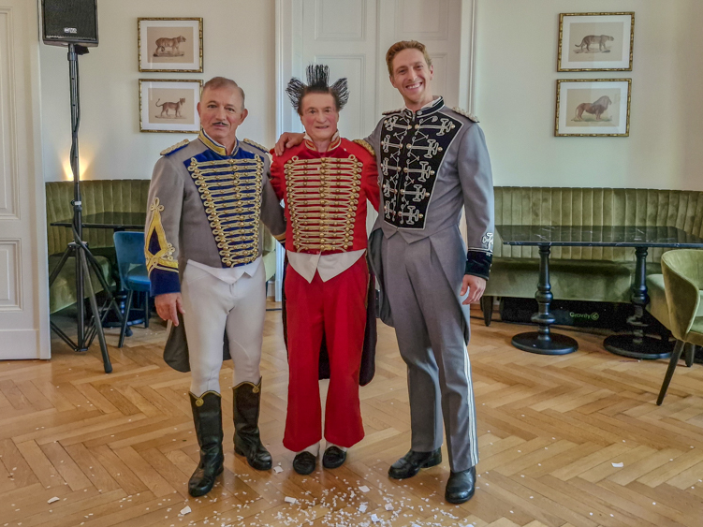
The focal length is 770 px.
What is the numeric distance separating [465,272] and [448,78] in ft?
11.8

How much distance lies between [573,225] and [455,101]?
1248 millimetres

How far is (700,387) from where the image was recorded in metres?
3.97

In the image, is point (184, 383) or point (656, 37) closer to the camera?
point (184, 383)

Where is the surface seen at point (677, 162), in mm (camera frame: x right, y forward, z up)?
(2299, 5563, 715)

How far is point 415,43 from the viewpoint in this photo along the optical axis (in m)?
2.51

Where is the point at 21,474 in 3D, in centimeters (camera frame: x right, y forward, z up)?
(-120, 277, -77)

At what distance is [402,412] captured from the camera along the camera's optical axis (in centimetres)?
351

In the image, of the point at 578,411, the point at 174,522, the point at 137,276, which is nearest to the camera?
the point at 174,522

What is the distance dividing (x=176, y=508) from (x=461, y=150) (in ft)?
4.94

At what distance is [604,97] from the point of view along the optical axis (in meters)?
5.59

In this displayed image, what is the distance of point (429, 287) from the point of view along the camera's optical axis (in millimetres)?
2585

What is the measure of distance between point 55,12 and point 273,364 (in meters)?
2.19

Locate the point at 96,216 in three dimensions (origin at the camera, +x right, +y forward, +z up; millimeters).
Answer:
(-1777, 5330, 327)

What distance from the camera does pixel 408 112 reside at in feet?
8.59

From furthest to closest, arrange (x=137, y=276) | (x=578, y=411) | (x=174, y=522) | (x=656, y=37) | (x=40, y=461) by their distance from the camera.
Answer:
(x=656, y=37) → (x=137, y=276) → (x=578, y=411) → (x=40, y=461) → (x=174, y=522)

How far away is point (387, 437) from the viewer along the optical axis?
3.20m

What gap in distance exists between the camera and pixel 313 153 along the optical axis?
2.68m

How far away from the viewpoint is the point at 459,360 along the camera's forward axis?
8.60 feet

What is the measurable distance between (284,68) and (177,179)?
3442 millimetres

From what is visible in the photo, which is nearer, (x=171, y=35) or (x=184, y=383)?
(x=184, y=383)

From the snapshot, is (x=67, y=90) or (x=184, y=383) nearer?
(x=184, y=383)

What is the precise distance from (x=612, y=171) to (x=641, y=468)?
3.19 m
